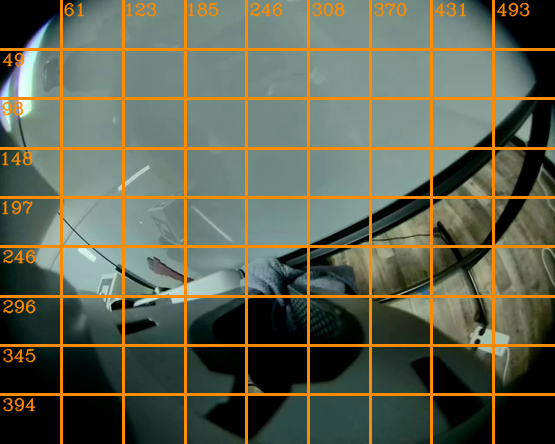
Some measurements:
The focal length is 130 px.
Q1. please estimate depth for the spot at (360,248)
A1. 68.3 cm

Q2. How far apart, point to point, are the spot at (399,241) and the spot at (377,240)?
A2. 11.9 cm

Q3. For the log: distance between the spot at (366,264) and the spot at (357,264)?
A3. 4.9 cm

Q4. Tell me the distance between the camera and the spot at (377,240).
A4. 62.9 cm

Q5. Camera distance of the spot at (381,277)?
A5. 51.8 cm

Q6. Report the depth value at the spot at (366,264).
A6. 61.4 cm

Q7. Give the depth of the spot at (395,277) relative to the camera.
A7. 46.8 cm

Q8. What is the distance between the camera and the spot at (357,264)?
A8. 64.8 cm

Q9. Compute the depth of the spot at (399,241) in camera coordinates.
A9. 53.5 cm

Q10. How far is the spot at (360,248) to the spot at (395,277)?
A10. 25.5 cm

